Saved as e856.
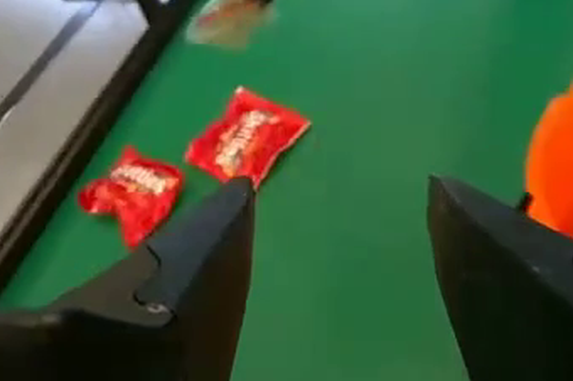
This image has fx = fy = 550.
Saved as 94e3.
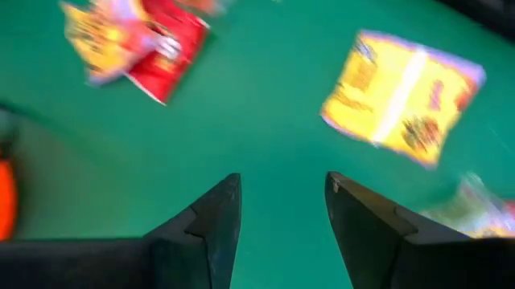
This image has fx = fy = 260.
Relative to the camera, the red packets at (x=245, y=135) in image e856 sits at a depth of 445 millimeters.
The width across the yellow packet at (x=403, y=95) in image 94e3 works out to 82 millimeters.
